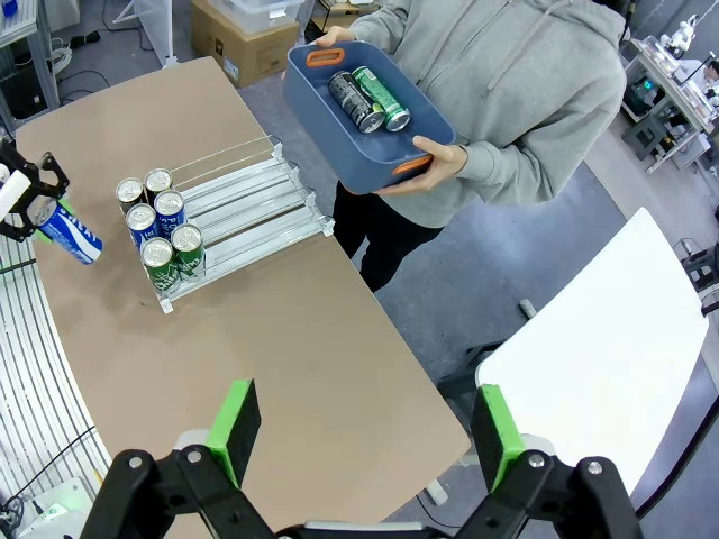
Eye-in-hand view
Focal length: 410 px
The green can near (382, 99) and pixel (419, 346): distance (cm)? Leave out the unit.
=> 132.0
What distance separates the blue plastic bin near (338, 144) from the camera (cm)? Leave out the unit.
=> 58.8
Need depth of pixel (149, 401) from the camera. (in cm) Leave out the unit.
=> 61.7
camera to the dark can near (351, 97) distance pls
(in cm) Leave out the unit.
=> 64.5
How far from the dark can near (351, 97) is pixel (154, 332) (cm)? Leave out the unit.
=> 54.3
